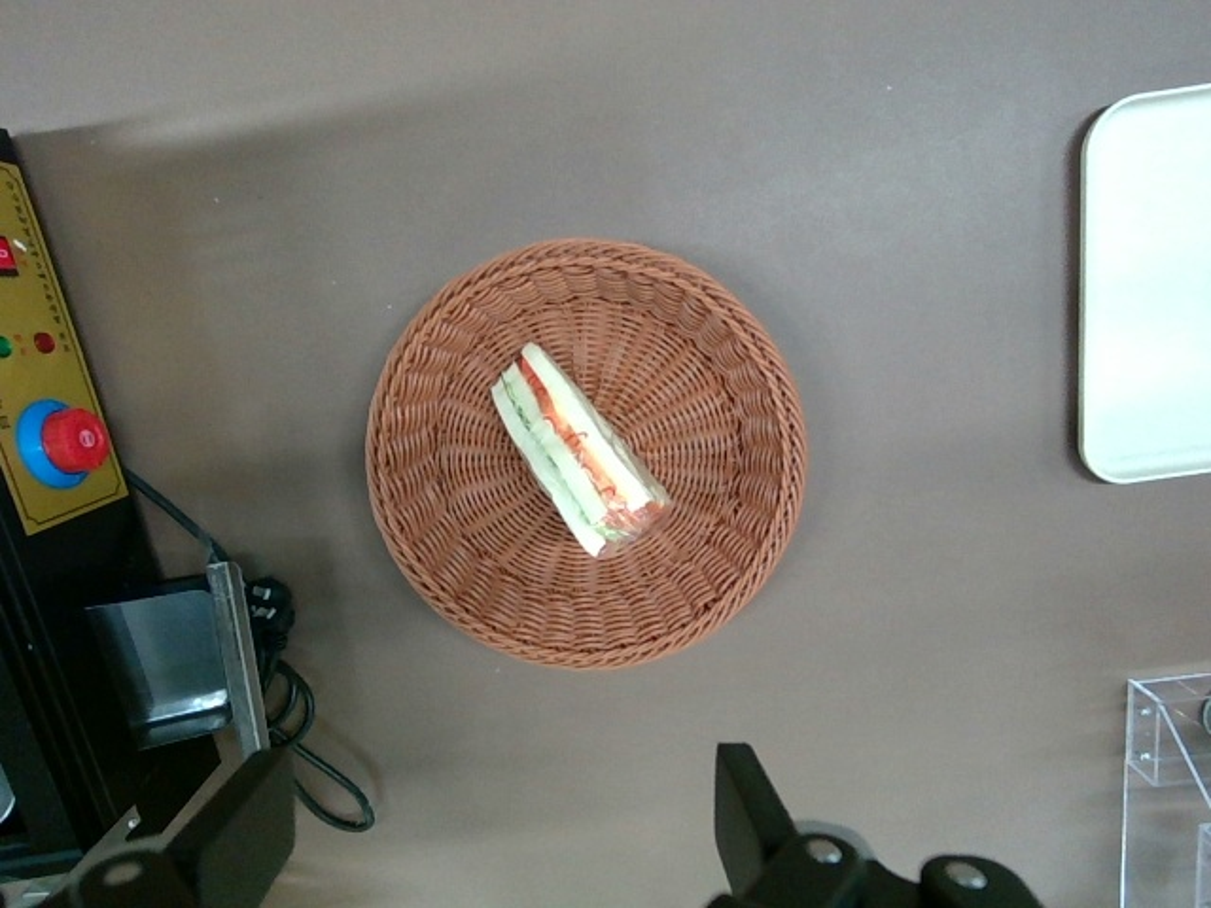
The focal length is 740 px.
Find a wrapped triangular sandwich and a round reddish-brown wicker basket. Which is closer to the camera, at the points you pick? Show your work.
Wrapped triangular sandwich: at (578, 453), depth ≈ 46.1 cm
Round reddish-brown wicker basket: at (738, 549), depth ≈ 51.6 cm
Compare the depths: 46.1 < 51.6
Answer: wrapped triangular sandwich
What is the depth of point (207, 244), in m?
0.512
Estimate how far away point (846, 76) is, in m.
0.487
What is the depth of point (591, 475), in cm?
45.6
